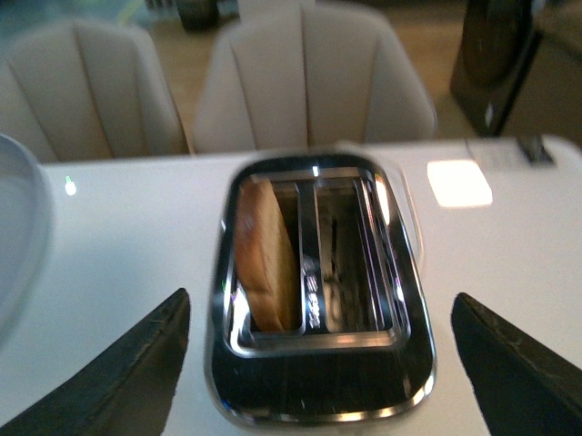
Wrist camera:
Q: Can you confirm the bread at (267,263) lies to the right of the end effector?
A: nope
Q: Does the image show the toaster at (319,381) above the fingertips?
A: Nope.
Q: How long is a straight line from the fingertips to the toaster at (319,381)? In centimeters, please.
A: I estimate 13.3 centimeters.
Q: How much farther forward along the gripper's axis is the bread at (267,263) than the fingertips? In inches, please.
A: The bread at (267,263) is 4.6 inches ahead.
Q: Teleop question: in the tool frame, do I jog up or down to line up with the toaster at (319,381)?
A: Shift down.
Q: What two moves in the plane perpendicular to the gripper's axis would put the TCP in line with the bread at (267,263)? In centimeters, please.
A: You'd move 2.4 centimeters to the left and 7.3 centimeters down.
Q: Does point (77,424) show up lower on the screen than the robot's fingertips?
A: Yep.
